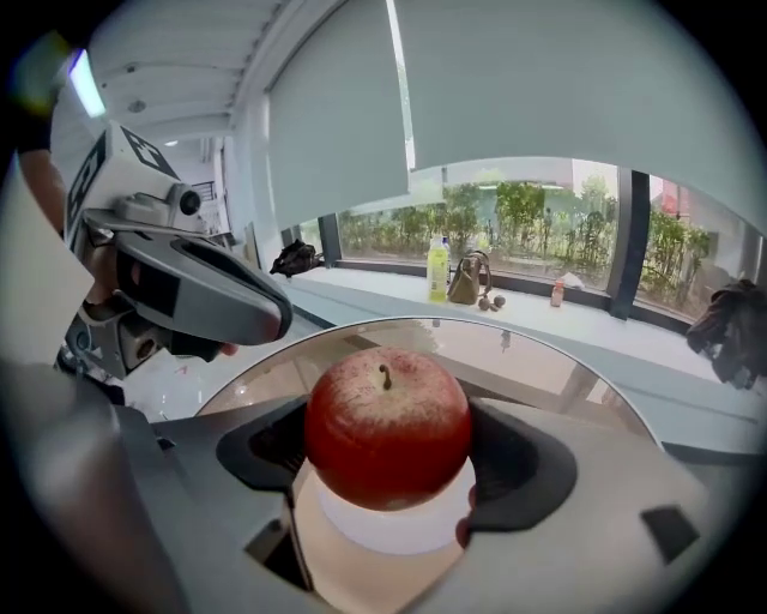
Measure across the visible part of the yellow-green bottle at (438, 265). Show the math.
Real span ~ 24.6 cm
Edges: (438, 236), (438, 301)
Span in pixels = 301 - 236 = 65 px
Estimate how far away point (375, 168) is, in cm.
82.9
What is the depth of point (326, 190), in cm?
113.2
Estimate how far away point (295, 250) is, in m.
1.498
